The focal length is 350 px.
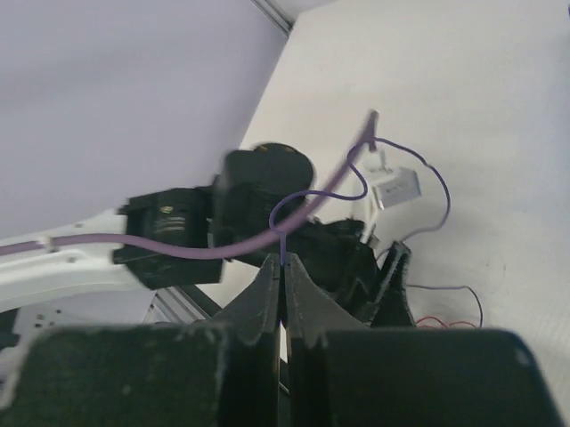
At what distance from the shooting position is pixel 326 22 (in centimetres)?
75.6

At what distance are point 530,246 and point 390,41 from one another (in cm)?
42.1

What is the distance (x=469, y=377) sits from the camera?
30 mm

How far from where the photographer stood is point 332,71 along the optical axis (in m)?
0.681

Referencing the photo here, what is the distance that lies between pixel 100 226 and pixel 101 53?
54.7 cm

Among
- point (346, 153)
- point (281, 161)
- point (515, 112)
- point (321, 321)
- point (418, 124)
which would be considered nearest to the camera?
point (321, 321)

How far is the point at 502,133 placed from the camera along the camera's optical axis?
41.3 cm

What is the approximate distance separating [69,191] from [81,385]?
785 mm

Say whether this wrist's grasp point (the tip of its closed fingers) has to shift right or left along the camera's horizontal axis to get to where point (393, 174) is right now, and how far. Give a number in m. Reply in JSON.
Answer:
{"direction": "right", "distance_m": 0.094}

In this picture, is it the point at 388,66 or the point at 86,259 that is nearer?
the point at 86,259

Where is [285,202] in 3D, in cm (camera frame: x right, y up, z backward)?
(-0.1, 1.2, -25.4)

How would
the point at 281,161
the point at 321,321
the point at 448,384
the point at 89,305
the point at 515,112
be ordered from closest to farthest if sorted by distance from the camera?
the point at 448,384
the point at 321,321
the point at 281,161
the point at 515,112
the point at 89,305

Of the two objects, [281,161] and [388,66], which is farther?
[388,66]

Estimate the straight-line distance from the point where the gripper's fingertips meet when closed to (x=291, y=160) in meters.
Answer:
0.129

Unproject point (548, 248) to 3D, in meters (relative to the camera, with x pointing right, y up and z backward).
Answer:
(0.262, -0.030, -0.345)

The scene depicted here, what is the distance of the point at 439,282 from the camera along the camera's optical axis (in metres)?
0.405

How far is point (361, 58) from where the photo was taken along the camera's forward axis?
25.03 inches

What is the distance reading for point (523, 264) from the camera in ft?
1.161

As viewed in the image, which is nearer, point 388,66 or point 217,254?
point 217,254

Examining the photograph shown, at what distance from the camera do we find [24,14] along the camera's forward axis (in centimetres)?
59.1

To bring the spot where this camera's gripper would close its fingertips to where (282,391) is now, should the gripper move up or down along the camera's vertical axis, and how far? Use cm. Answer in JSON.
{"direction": "down", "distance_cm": 2.8}

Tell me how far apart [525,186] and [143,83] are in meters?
0.714

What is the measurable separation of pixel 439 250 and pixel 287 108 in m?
0.468

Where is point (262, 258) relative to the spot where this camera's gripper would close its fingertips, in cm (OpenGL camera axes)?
(-1.9, -1.7, -14.9)

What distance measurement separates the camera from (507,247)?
369 millimetres

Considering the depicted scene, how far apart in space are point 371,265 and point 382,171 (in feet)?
0.275

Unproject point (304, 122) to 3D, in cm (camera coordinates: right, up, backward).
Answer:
(3.5, 19.0, -68.8)
